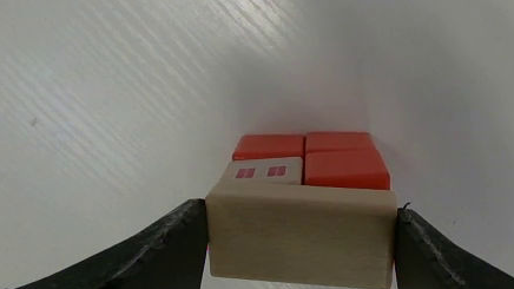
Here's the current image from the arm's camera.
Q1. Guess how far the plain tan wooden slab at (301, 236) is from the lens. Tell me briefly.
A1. Close to 14.6 cm.

